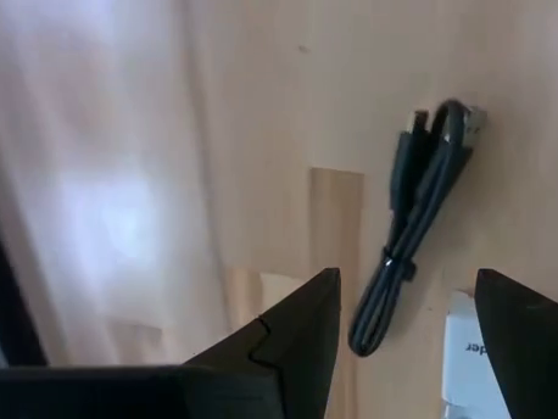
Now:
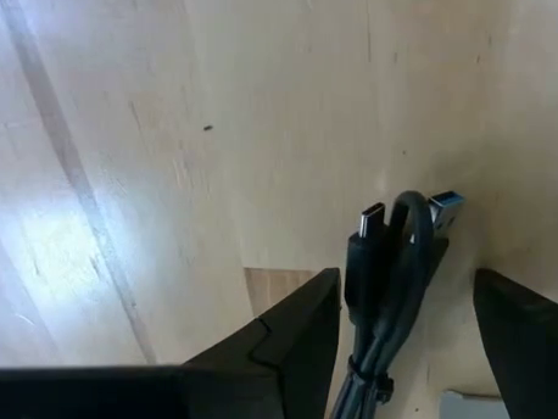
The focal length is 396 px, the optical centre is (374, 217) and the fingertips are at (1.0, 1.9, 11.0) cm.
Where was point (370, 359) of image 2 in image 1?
[401, 245]
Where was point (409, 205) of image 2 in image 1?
[449, 109]
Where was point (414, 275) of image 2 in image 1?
[446, 168]
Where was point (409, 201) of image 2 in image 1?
[449, 106]
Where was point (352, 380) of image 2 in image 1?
[384, 265]
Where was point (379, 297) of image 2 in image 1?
[416, 184]
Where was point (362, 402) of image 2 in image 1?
[388, 287]
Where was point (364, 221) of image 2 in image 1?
[413, 119]
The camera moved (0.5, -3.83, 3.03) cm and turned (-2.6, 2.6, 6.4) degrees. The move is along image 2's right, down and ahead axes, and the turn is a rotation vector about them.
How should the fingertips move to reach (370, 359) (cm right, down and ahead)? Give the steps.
Same point in image 1: (401, 245)
Lens distortion: small
Corrected for the turn = (401, 245) rotated by (2.6, -2.6, -6.4) degrees = (385, 225)
Disparity in y = 225 - 359 = -134 px
Pixels from centre = 225 - 217 = 8 px
Depth = (focal length * move down - pixels from centre * move ahead) / disparity = (396 * (-3.83) - 8 * 3.03) / (-134) = (-1516.68 - 24.24) / (-134) = -1540.92 / (-134) = 11.5 cm
Right of the camera = (x - centre x) * depth / focal length = (370 - 374) * 11.5 / 396 = -0.1 cm
Down from the camera = (y - centre y) * depth / focal length = (359 - 217) * 11.5 / 396 = 4.1 cm
From the fingertips = (right, down, depth) - fingertips = (-0.1, 4.1, 11.5) - (1.0, 1.9, 11.0) = (-1.1, 2.2, 0.5) cm
Would closing now pinch that exact spot? no
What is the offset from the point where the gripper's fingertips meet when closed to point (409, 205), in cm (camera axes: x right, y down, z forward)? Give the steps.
Same point in image 1: (449, 109)
Lens distortion: small
Corrected for the turn = (449, 109) rotated by (2.6, -2.6, -6.4) degrees = (418, 84)
Disparity in y = 84 - 205 = -121 px
Pixels from centre = 84 - 217 = -133 px
Depth = (focal length * move down - pixels from centre * move ahead) / disparity = (396 * (-3.83) - (-133) * 3.03) / (-121) = (-1516.68 - (-402.99)) / (-121) = -1113.69 / (-121) = 9.2 cm
Right of the camera = (x - centre x) * depth / focal length = (409 - 374) * 9.2 / 396 = 0.8 cm
Down from the camera = (y - centre y) * depth / focal length = (205 - 217) * 9.2 / 396 = -0.3 cm
From the fingertips = (right, down, depth) - fingertips = (0.8, -0.3, 9.2) - (1.0, 1.9, 11.0) = (-0.2, -2.2, -1.8) cm
Would closing now pinch that exact spot? no
